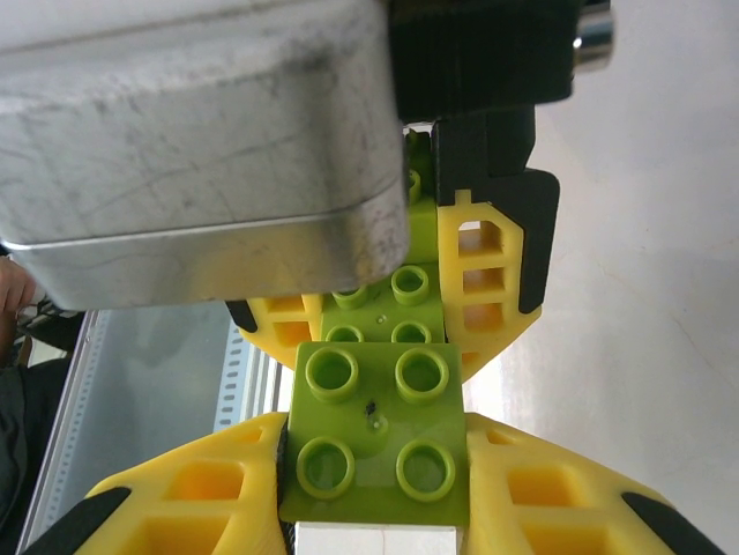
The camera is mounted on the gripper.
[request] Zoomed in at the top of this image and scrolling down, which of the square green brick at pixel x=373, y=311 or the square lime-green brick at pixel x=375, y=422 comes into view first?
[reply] the square green brick
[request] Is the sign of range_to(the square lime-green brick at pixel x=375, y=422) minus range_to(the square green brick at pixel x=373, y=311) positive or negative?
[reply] negative
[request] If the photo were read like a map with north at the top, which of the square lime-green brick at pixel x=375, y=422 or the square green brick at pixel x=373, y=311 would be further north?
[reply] the square green brick
